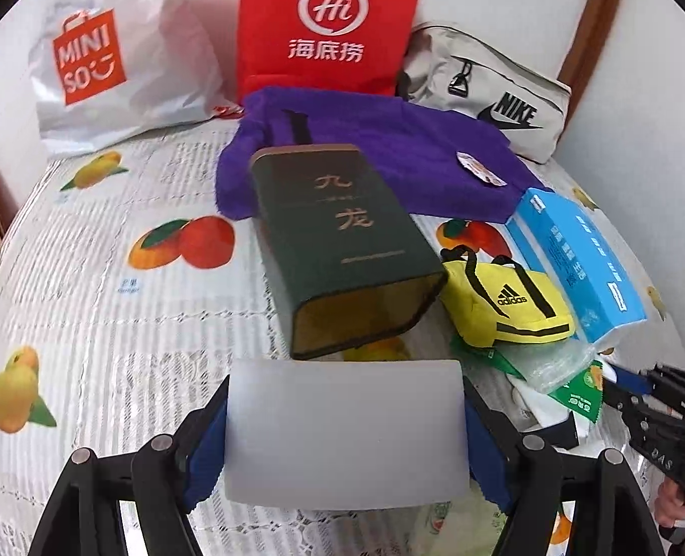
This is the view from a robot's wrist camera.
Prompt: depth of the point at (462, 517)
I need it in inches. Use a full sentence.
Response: The point at (462, 517) has a depth from the camera of 3.8 inches.

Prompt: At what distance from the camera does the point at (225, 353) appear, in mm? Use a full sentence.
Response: Looking through the camera, the point at (225, 353) is about 161 millimetres away.

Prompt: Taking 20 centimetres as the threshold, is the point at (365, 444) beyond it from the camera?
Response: No

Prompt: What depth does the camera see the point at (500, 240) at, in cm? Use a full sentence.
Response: From the lens, the point at (500, 240) is about 27.6 centimetres away.

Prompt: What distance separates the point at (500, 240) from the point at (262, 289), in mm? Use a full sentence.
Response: The 3D distance between the point at (500, 240) and the point at (262, 289) comes to 226 millimetres.

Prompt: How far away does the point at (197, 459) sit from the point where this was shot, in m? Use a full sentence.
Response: In camera coordinates, the point at (197, 459) has a depth of 0.066 metres.

